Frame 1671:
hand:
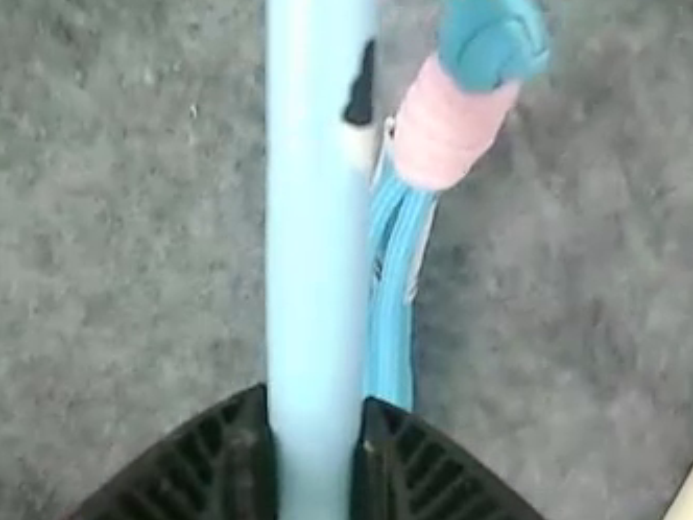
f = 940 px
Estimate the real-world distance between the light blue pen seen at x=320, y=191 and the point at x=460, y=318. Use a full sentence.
The distance from the light blue pen seen at x=320, y=191 to the point at x=460, y=318 is 120 millimeters.
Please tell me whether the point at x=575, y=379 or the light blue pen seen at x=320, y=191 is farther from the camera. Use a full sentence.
Between the point at x=575, y=379 and the light blue pen seen at x=320, y=191, the object deeper in the scene is the point at x=575, y=379.
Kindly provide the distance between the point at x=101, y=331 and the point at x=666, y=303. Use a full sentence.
The 3D distance between the point at x=101, y=331 and the point at x=666, y=303 comes to 133 millimeters.
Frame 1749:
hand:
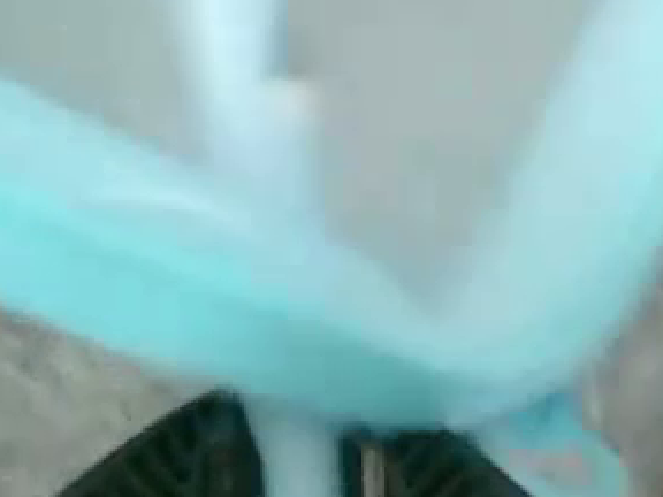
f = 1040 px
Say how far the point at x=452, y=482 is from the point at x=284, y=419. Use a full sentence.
The actual distance between the point at x=452, y=482 and the point at x=284, y=419 is close to 23 millimeters.
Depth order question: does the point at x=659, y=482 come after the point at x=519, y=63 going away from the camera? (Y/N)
Y
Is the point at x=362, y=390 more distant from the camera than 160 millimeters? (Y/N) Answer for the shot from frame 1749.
N
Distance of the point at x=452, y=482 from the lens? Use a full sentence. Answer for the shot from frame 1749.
Along the camera's viewing axis, the point at x=452, y=482 is 113 millimeters out.
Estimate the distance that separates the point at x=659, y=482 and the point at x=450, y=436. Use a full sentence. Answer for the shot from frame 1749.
Measured in 3D, the distance from the point at x=659, y=482 to the point at x=450, y=436 is 129 millimeters.
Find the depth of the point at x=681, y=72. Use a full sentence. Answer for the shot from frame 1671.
In camera coordinates, the point at x=681, y=72 has a depth of 208 millimeters.
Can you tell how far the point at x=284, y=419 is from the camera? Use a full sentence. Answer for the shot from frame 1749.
The point at x=284, y=419 appears at a camera distance of 125 millimeters.
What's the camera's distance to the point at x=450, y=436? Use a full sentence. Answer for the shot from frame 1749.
The point at x=450, y=436 appears at a camera distance of 122 millimeters.
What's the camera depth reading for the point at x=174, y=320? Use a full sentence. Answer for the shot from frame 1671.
The camera is separated from the point at x=174, y=320 by 219 millimeters.
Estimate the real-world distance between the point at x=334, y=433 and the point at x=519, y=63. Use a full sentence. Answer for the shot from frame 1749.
The point at x=519, y=63 lies at a distance from the point at x=334, y=433 of about 79 millimeters.
